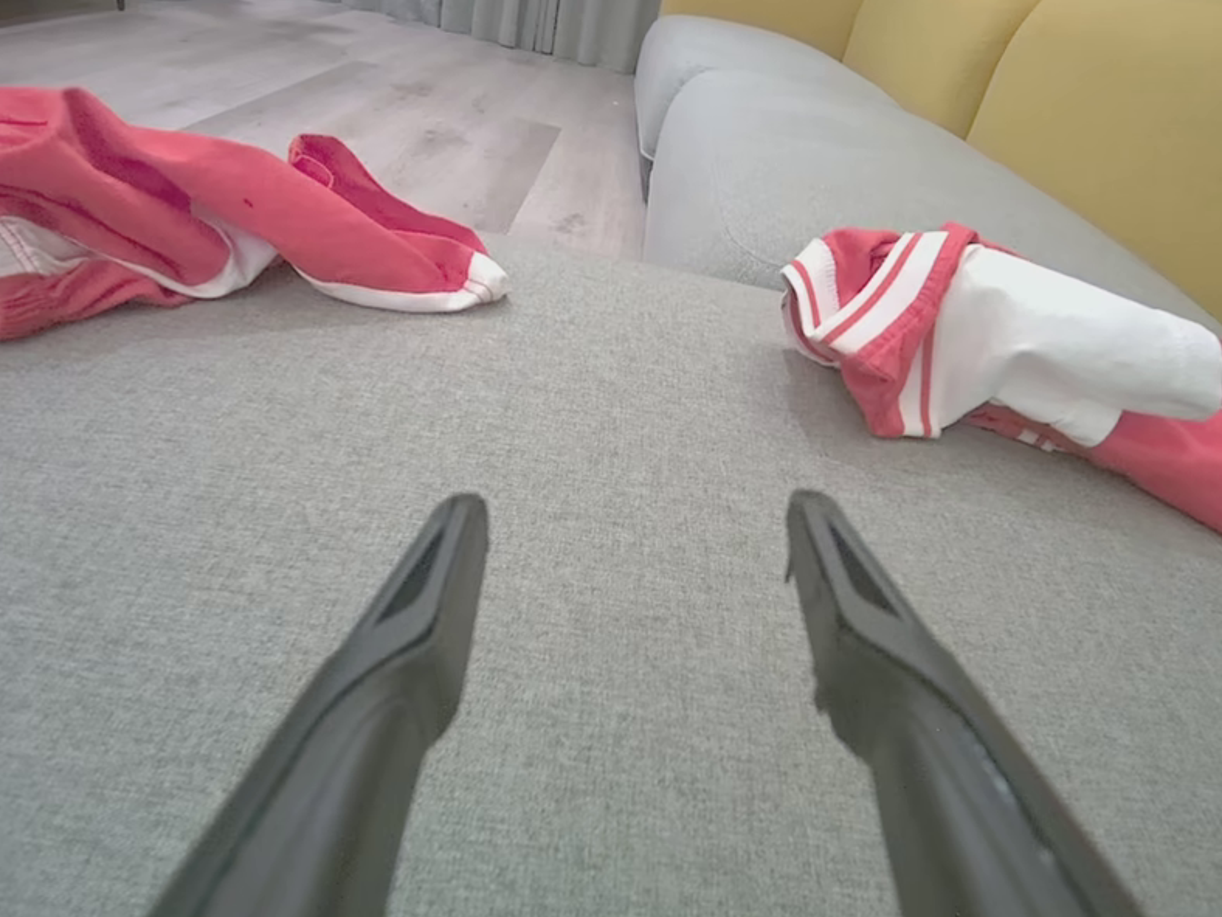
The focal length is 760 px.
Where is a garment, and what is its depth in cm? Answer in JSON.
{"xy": [16, 214], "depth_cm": 24.6}
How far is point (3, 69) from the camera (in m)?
1.647
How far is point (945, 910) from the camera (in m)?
0.061
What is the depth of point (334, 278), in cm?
29.9
